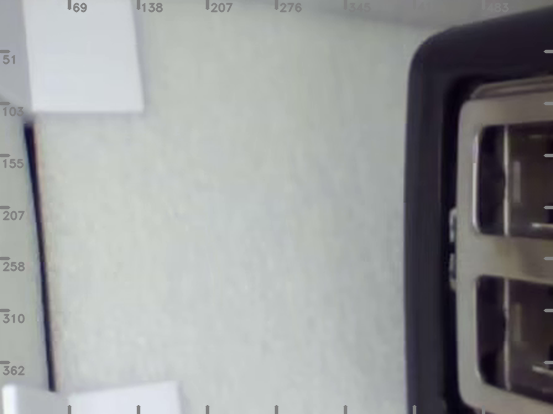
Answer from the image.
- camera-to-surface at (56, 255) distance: 53 cm.
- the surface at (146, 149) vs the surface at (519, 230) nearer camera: The surface at (519, 230).
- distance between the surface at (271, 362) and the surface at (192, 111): 16 cm.
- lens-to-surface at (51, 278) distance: 53 cm.
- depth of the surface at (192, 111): 57 cm.
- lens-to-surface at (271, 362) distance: 55 cm.
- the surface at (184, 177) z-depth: 56 cm.
